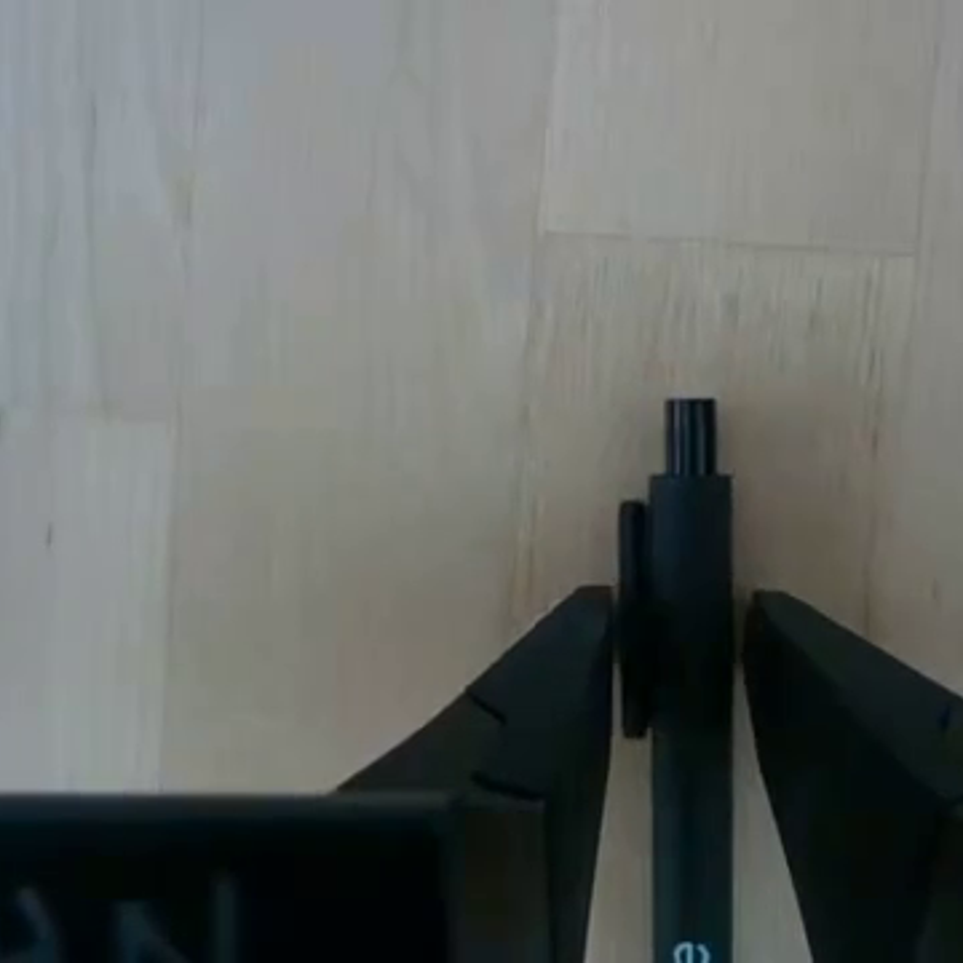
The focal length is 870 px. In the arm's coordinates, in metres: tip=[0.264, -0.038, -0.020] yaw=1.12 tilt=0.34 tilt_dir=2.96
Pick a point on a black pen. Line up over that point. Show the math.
Black pen: pixel (691, 667)
Going straight down, the gripper lands at: (681, 640)
Gap right in the picture ~ 0.001 m
Gap up in the picture ~ 0.000 m
Picture right, in the arm's axes = (cos(yaw), sin(yaw)) = (cos(1.12), sin(1.12)) = (0.436, 0.900)
Picture up, in the arm's axes = (-sin(yaw), cos(yaw)) = (-0.900, 0.436)
Move = gap right * picture right + gap up * picture up = 0.001 * (0.436, 0.900) + 0.000 * (-0.900, 0.436) = (0.000, 0.001) m
Goal = tip + move = (0.264, -0.038) + (0.000, 0.001) = (0.264, -0.037) m
Distance to move = sqrt(0.000**2 + 0.001**2) = 0.001 m
Lined up to begin with (within 0.02 m)? 0.001 < 0.02, so yes
